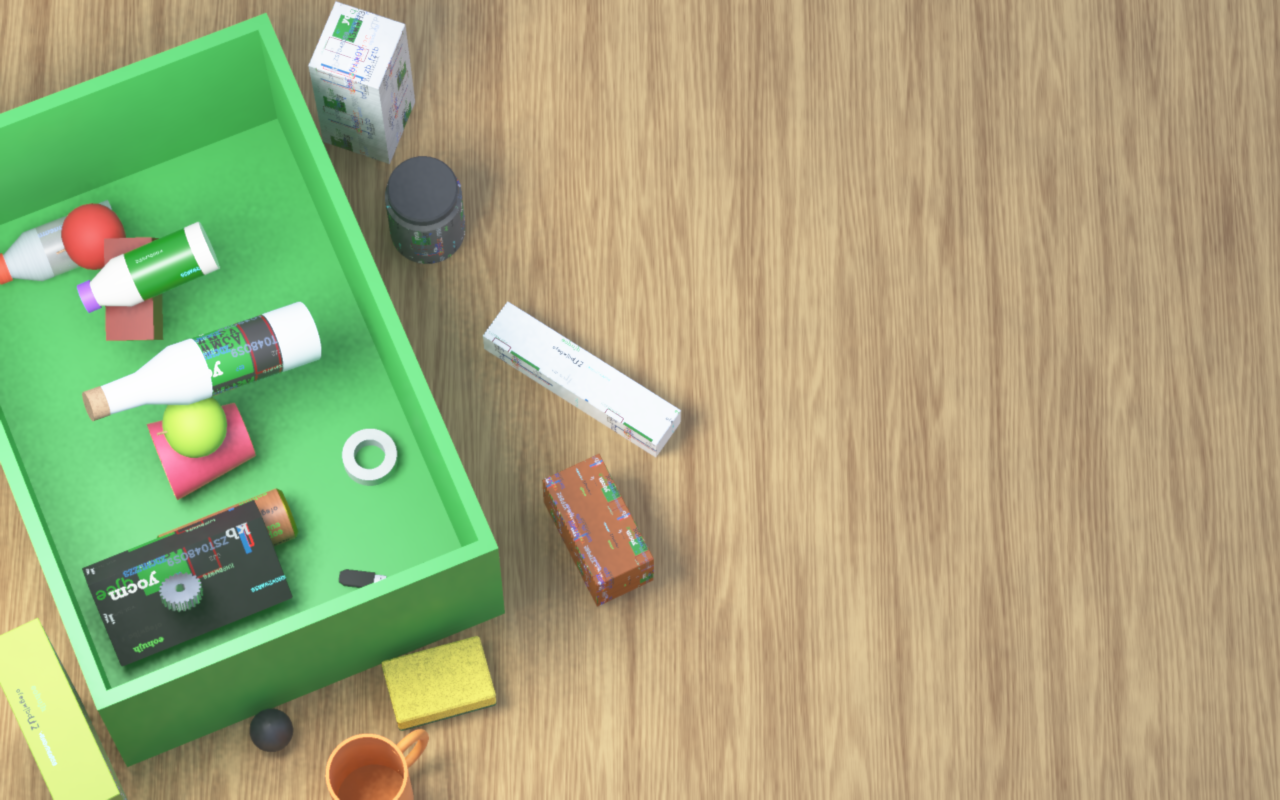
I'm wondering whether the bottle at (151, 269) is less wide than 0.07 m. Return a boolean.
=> true
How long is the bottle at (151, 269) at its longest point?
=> approximately 0.14 m
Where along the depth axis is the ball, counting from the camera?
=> approximately 3.63 m
